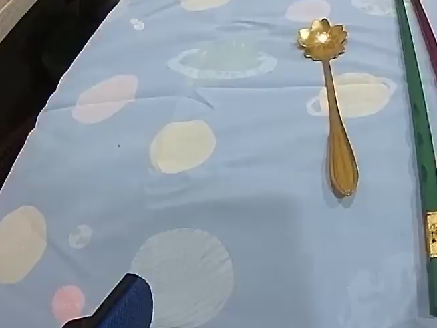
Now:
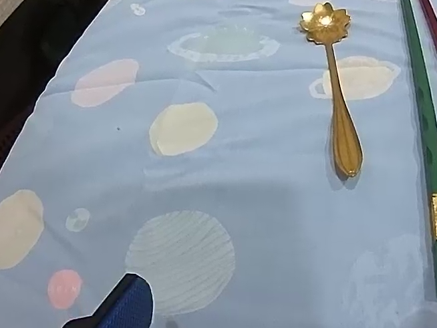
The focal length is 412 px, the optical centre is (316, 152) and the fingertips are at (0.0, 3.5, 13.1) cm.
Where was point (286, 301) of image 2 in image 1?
[284, 316]
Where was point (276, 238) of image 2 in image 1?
[274, 256]
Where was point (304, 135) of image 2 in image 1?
[301, 153]
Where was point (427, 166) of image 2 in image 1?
[422, 184]
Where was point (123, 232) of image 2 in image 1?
[125, 249]
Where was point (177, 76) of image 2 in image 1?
[176, 93]
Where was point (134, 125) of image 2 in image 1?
[135, 142]
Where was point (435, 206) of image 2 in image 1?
[429, 224]
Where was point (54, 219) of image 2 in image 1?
[57, 235]
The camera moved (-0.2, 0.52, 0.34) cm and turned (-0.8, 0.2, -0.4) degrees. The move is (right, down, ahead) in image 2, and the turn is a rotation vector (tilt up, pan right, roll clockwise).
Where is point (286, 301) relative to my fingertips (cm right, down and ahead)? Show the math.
Same point in image 1: (284, 316)
Lens distortion: too large to triangulate
Depth by eye ≈ 13.8 cm
Right of the camera ≈ -1.1 cm
Down from the camera ≈ 5.3 cm
From the fingertips = (right, down, depth) - fingertips = (-1.1, 5.3, 13.8) - (0.0, 3.5, 13.1) = (-1.1, 1.8, 0.7) cm
Would closing now pinch that exact spot? no
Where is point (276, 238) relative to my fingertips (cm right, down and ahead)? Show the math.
Same point in image 1: (274, 256)
Lens distortion: small
With the camera's turn undone = (274, 256) rotated by (0.8, -0.2, 0.4) degrees = (272, 250)
Disparity in y = 250 - 238 = 12 px
Pixels from centre = 250 - 152 = 98 px
Depth = (focal length × move down - pixels from centre × move ahead) / disparity = (412 × 0.52 - 98 × 0.34) / 12 = (214.24 - 33.32) / 12 = 180.92 / 12 = 15.1 cm
Right of the camera = (x - centre x) × depth / focal length = (276 - 316) × 15.1 / 412 = -1.5 cm
Down from the camera = (y - centre y) × depth / focal length = (238 - 152) × 15.1 / 412 = 3.2 cm
From the fingertips = (right, down, depth) - fingertips = (-1.5, 3.2, 15.1) - (0.0, 3.5, 13.1) = (-1.5, -0.3, 2.0) cm
Would closing now pinch that exact spot? no
